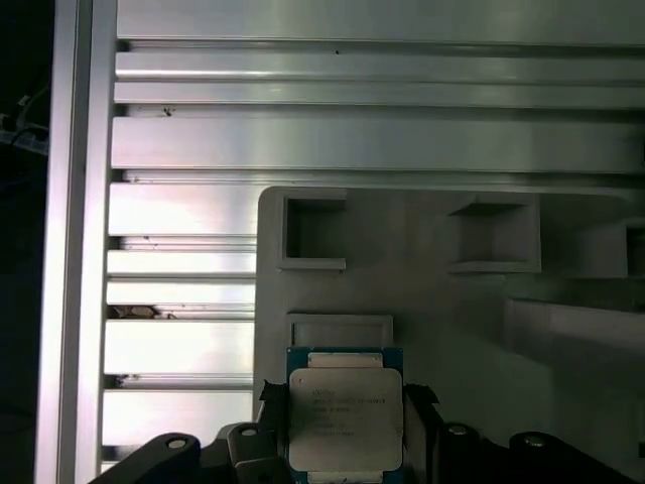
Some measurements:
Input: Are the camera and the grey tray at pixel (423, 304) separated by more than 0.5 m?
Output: no
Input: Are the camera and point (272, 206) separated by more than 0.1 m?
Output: yes
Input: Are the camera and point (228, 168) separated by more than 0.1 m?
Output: yes
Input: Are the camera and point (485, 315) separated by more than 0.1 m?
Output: yes
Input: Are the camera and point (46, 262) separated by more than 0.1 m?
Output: yes
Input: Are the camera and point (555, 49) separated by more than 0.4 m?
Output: no
